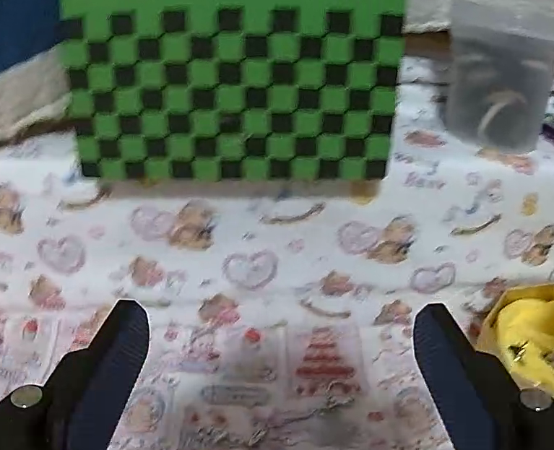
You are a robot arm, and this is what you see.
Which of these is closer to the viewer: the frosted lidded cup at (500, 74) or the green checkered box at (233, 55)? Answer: green checkered box
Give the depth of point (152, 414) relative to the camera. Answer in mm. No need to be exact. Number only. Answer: 258
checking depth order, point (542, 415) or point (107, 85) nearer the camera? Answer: point (542, 415)
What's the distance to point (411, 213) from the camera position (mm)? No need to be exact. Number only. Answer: 286
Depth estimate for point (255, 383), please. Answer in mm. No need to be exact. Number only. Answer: 289
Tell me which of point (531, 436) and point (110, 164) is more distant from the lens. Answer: point (110, 164)
